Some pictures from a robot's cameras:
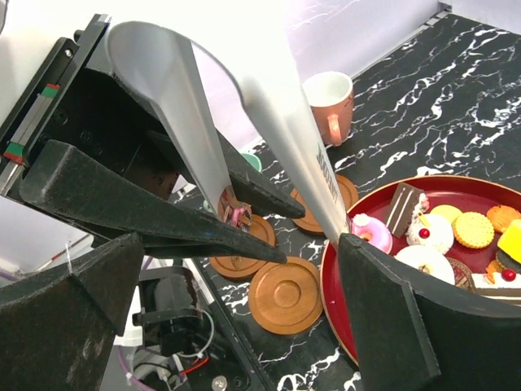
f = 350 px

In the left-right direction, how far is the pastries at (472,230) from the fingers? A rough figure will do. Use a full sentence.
Seen from the wrist camera, the pastries at (472,230) is offset from the fingertips by 28cm right.
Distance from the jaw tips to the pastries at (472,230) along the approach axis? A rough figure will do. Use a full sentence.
Along the gripper's pointing direction, the pastries at (472,230) lies ahead of the fingertips by 17cm.
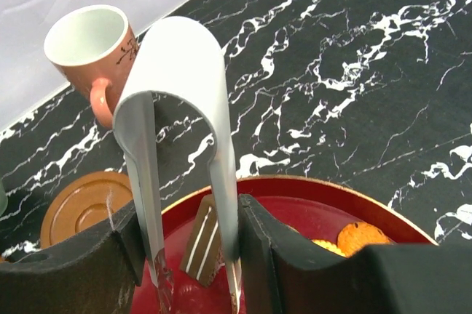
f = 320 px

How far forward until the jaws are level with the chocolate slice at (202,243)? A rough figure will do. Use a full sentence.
The gripper's remaining advance to be level with the chocolate slice at (202,243) is 3cm.
